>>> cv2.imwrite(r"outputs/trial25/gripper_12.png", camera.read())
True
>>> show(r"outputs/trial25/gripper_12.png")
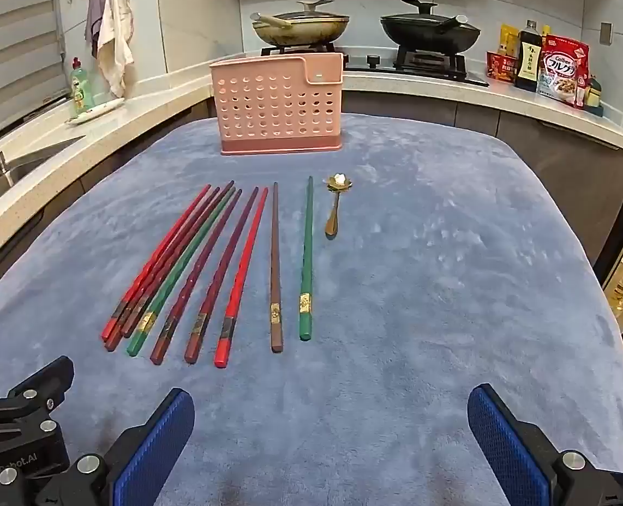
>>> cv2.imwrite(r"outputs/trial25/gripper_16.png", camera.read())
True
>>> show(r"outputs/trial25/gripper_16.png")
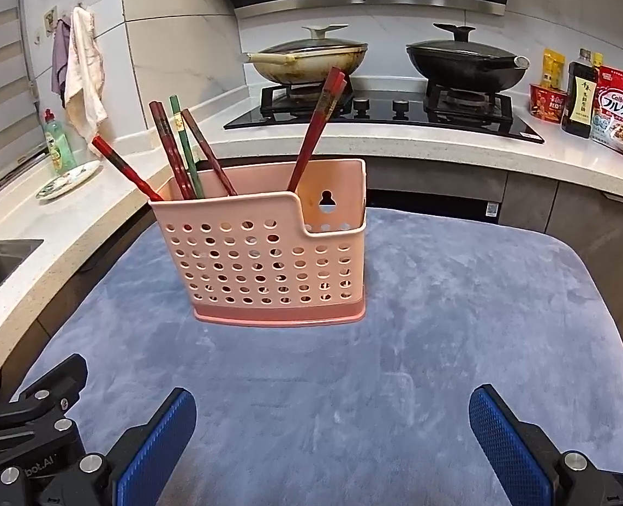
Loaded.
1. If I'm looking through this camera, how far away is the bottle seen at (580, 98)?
Estimated at 63.8 cm.
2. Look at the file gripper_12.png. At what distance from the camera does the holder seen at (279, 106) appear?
About 44.9 cm.
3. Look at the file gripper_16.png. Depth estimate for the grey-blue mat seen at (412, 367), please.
It's about 28.1 cm away.
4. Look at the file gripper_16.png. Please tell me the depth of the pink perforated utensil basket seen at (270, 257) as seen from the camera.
Depth: 28.8 cm.
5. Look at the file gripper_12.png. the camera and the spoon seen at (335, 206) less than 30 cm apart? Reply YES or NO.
NO.
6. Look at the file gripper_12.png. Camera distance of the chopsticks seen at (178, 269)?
I'd say 28.3 cm.
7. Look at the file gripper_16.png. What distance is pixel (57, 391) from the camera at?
It's about 10.7 cm away.
